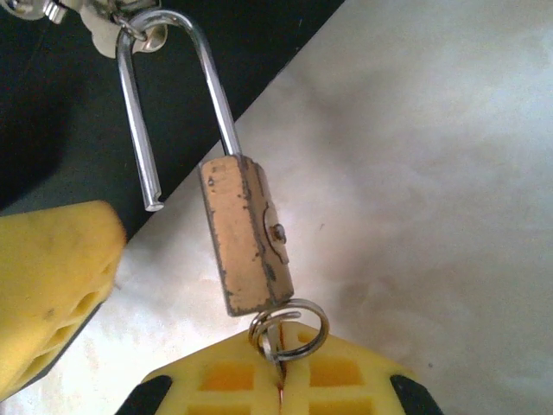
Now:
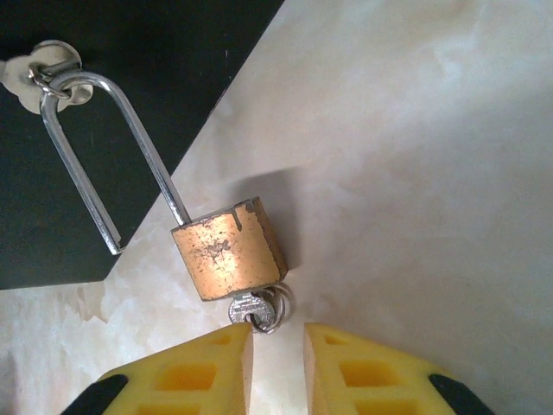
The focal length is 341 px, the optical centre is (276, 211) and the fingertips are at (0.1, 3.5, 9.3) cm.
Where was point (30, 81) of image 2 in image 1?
[108, 17]
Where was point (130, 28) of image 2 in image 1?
out of view
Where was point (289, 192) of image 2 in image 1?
[351, 168]
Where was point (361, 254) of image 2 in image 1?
[430, 238]
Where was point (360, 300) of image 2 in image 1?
[425, 285]
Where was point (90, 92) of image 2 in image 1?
[164, 38]
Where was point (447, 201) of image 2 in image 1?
[537, 192]
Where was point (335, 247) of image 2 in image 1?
[400, 229]
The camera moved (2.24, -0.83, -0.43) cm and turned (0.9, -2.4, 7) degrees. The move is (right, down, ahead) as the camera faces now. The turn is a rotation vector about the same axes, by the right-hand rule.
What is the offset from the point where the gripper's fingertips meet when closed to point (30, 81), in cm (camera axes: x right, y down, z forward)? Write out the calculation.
Match in image 1: (108, 17)
Lens distortion: small
Corrected for the turn = (108, 17) rotated by (-0.9, 2.4, -7) degrees = (105, 48)
Shift in x = 105 − 30 = 75 px
Pixels from centre = 105 − 276 = -171 px
Depth = (focal length × move right − pixels from centre × move ahead) / shift = (341 × 2.24 − (-171) × (-0.43)) / 75 = (763.84 − 73.53) / 75 = 690.31 / 75 = 9.2 cm
Right of the camera = (x − centre x) × depth / focal length = (30 − 276) × 9.2 / 341 = -6.6 cm
Down from the camera = (y − centre y) × depth / focal length = (81 − 211) × 9.2 / 341 = -3.5 cm
From the fingertips = (right, down, depth) − fingertips = (-6.6, -3.5, 9.2) − (0.1, 3.5, 9.3) = (-6.7, -7.0, -0.1) cm
Would the fingertips close on that exact spot? no
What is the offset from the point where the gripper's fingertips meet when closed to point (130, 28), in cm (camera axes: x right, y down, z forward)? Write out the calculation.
Match in image 1: out of view, so can't triangulate
Depth by eye ≈ 10.0 cm
Right of the camera = (x − centre x) × depth / focal length = (130 − 276) × 10.0 / 341 = -4.3 cm
Down from the camera = (y − centre y) × depth / focal length = (28 − 211) × 10.0 / 341 = -5.4 cm
From the fingertips = (right, down, depth) − fingertips = (-4.3, -5.4, 10.0) − (0.1, 3.5, 9.3) = (-4.4, -8.9, 0.7) cm
Would the fingertips close on that exact spot? no
